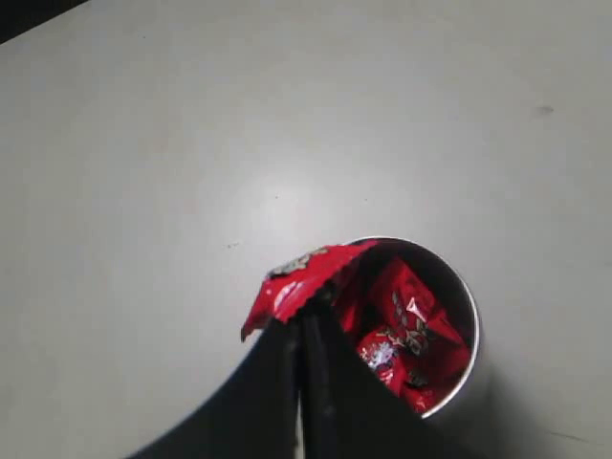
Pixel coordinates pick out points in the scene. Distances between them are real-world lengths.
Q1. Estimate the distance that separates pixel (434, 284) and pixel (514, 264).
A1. roughly 8.4 cm

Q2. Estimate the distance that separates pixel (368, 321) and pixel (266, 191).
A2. roughly 14.8 cm

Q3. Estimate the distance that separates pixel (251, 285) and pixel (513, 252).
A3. roughly 14.2 cm

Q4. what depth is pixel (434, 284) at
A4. About 17.6 cm.

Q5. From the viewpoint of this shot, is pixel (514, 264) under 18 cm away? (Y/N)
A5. N

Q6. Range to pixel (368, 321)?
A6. It's about 18.3 cm away.

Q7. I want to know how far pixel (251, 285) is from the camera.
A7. Looks like 27.4 cm.

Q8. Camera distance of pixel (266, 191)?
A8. Approximately 31.0 cm.

